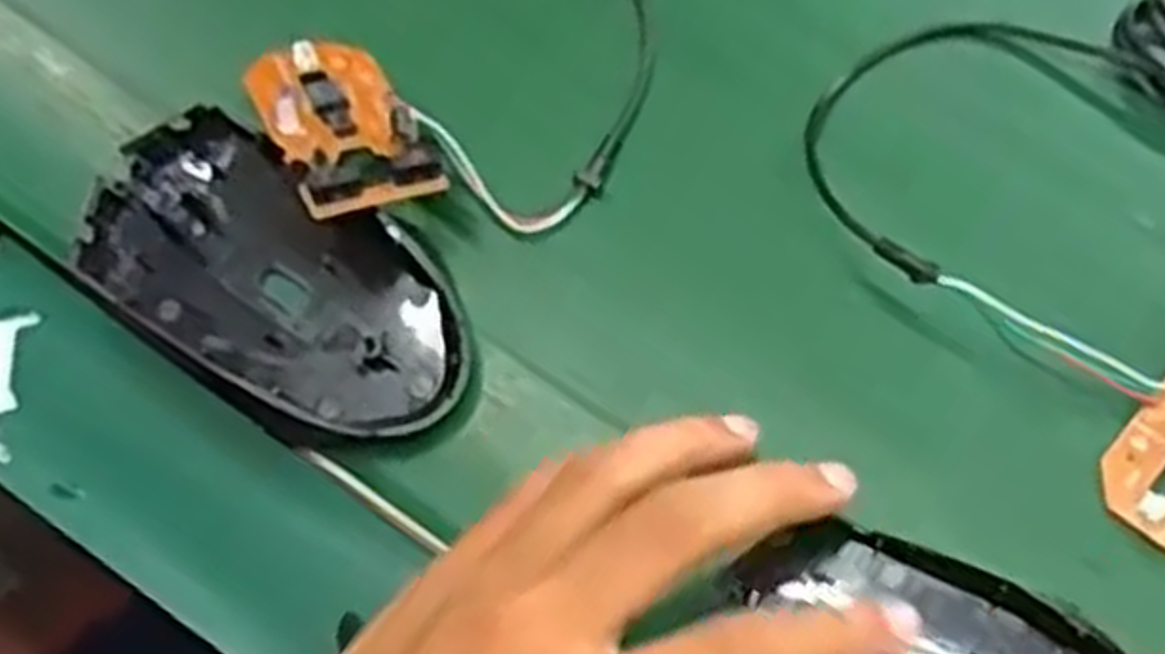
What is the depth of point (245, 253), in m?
0.37
